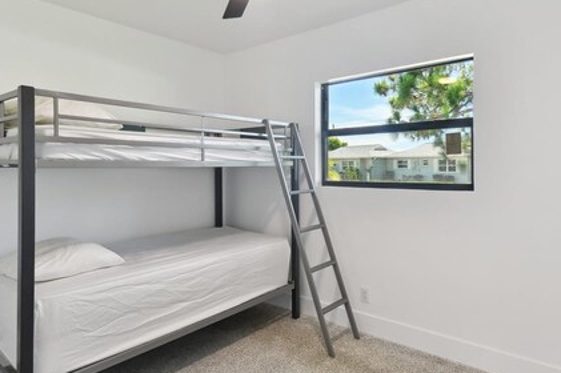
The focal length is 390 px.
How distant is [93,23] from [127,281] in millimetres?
2003

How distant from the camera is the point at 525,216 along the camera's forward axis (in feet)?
7.12

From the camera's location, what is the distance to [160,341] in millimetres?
2289

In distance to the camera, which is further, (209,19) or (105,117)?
(209,19)

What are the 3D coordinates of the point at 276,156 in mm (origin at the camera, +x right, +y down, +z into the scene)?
(-20, -219, 2762)

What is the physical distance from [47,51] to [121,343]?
2.02 meters

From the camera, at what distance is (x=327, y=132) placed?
322 centimetres

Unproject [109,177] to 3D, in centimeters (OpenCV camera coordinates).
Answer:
(-131, -7, 308)

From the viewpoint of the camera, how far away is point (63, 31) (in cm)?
281

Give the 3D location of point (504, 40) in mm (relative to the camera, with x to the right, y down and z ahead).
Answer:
(1352, -880, 2202)

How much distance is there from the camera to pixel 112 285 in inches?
82.7

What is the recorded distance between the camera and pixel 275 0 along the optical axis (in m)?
2.59

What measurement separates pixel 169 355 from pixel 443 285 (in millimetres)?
1898

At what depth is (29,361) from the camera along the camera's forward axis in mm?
1810

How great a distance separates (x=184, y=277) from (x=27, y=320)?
0.81 metres

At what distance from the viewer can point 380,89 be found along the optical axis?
9.59 feet

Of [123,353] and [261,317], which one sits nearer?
[123,353]

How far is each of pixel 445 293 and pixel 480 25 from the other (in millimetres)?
1736

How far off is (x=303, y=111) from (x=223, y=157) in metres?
0.93

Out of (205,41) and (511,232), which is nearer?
(511,232)

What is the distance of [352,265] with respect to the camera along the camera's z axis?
299 cm

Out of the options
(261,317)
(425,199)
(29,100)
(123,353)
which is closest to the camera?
(29,100)

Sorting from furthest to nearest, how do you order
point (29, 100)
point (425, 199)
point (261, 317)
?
point (261, 317) > point (425, 199) > point (29, 100)
